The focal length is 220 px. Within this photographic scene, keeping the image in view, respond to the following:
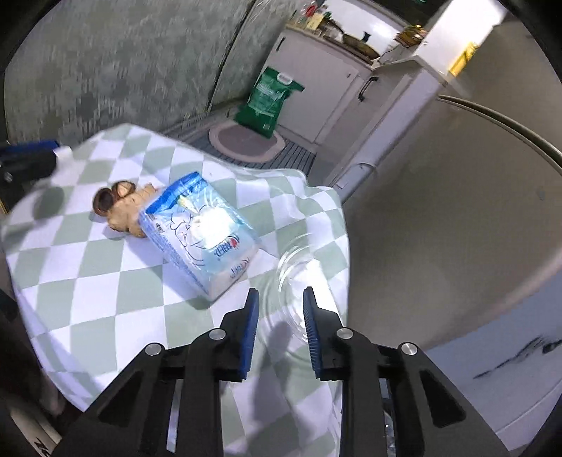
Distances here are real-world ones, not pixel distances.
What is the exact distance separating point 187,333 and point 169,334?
0.035ft

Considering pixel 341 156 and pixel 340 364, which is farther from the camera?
pixel 341 156

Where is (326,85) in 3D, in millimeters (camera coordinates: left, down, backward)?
(-278, -904, -1037)

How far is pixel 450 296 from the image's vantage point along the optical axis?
0.142 metres

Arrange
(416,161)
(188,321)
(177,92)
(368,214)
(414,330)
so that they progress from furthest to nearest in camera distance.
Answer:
(177,92) → (368,214) → (416,161) → (414,330) → (188,321)

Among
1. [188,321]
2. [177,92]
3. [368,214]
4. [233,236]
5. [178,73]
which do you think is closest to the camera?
[188,321]

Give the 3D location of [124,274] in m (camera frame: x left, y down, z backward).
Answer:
(0.096, 0.022, -0.106)

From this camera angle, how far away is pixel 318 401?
0.100 m

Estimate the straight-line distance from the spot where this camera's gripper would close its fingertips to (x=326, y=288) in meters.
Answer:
0.043

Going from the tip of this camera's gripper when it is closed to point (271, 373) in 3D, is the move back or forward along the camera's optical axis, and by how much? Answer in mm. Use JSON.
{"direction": "back", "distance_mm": 23}

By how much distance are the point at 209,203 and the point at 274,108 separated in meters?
1.243

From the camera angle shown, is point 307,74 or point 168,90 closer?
point 168,90

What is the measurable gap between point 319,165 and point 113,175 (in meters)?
0.835

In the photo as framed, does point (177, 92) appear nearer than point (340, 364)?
No

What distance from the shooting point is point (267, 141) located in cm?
120.1

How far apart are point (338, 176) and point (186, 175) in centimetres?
46.6

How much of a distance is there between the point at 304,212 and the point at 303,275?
0.199ft

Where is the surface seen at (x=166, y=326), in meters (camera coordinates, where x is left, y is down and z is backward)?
(0.062, 0.049, -0.099)

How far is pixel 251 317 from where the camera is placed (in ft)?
0.308

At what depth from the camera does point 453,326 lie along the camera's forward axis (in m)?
0.127

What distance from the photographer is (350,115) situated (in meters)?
0.794

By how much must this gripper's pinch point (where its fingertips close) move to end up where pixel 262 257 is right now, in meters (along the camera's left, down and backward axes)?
(0.015, -0.021, -0.032)

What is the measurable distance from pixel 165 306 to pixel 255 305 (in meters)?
0.054

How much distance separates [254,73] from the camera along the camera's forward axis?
1.118 metres

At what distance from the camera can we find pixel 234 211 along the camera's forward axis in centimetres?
14.4

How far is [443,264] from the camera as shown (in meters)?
0.166

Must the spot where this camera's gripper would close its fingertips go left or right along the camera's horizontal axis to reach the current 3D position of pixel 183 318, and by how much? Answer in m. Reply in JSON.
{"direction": "left", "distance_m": 0.057}
